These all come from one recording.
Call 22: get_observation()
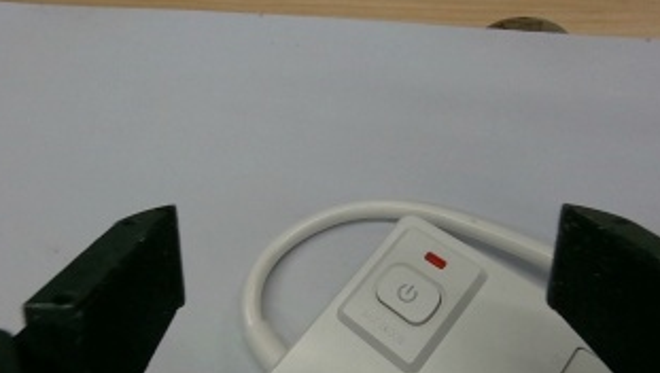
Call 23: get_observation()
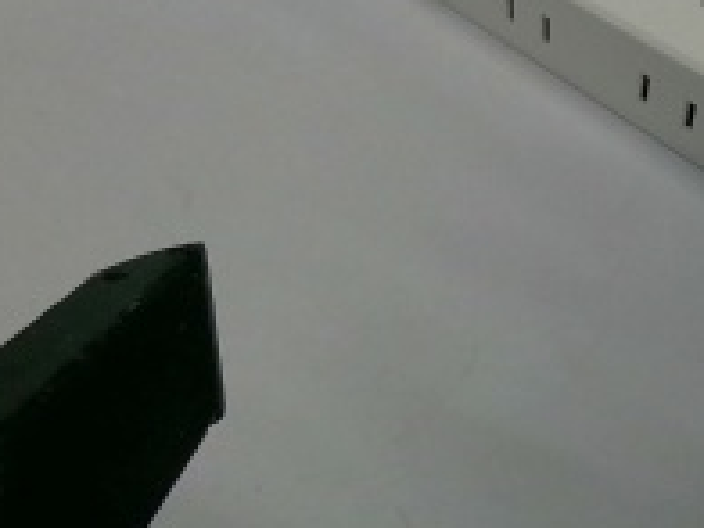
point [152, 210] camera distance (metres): 0.18
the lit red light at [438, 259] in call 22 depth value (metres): 0.14
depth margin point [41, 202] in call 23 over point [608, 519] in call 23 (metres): 0.07
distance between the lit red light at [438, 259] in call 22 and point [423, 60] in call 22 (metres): 0.13
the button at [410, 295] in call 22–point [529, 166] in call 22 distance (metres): 0.08
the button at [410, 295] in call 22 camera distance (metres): 0.14
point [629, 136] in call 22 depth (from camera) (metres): 0.18
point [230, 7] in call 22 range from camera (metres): 0.34
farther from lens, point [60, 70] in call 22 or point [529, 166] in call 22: point [60, 70] in call 22
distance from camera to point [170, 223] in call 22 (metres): 0.09
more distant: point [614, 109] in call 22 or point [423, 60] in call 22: point [423, 60] in call 22
